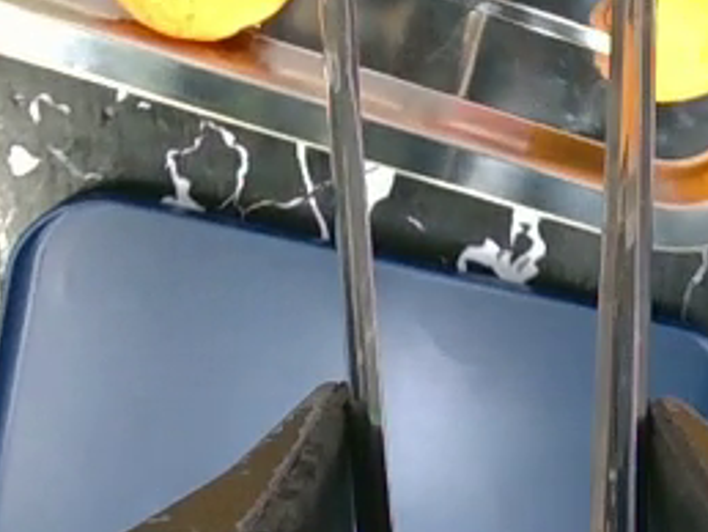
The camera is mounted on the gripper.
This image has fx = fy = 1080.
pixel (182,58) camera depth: 24.4 centimeters
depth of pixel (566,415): 28.0 centimeters
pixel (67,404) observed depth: 27.8 centimeters
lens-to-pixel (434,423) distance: 28.1 centimeters
